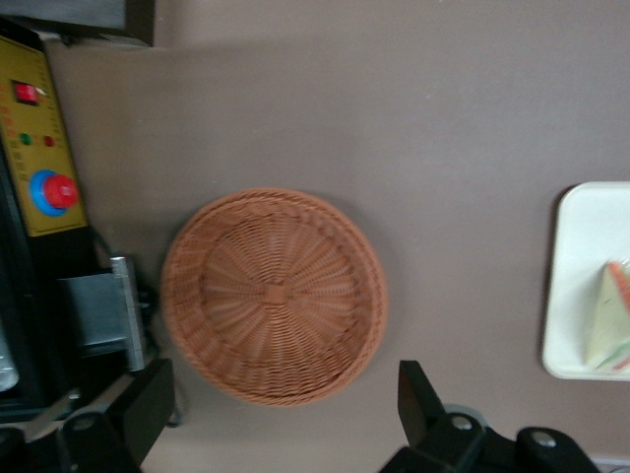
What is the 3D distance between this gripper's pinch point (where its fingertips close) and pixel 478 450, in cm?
8.6

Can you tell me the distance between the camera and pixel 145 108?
0.51 meters

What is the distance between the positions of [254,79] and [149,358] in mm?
415

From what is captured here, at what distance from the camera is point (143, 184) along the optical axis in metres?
0.53

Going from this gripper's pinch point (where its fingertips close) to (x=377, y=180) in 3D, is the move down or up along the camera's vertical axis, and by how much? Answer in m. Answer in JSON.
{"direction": "up", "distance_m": 0.132}

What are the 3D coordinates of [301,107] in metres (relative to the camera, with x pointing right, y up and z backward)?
(-0.021, 0.173, -0.493)

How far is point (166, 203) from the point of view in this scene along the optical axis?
53.2 cm

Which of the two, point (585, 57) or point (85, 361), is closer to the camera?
point (585, 57)

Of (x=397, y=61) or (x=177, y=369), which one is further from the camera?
(x=177, y=369)

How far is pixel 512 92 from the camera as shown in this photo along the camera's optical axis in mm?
469

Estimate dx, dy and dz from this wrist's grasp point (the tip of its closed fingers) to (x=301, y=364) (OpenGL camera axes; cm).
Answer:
(-1.1, -12.2, -37.9)

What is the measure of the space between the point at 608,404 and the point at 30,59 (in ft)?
2.92

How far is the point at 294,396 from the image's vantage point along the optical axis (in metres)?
0.51

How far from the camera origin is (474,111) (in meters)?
0.48

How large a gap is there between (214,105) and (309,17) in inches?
6.46

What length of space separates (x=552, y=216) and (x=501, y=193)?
7.3cm

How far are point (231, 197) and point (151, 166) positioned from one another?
5.82 inches

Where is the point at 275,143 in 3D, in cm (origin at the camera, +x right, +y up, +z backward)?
(-5.6, 13.0, -50.4)

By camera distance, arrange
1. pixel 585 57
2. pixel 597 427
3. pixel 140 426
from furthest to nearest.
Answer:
pixel 597 427
pixel 585 57
pixel 140 426

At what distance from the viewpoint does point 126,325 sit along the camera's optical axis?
19.02 inches

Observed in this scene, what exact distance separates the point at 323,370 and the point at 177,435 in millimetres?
277

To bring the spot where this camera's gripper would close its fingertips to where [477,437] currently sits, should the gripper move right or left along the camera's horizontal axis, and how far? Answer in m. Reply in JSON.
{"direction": "right", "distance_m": 0.053}

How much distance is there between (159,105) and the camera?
0.51 m

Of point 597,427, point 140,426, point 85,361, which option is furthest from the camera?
point 597,427

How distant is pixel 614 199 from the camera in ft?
1.57

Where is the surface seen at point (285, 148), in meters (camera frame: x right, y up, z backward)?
(-0.042, 0.123, -0.505)

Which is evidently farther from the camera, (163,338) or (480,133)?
(163,338)
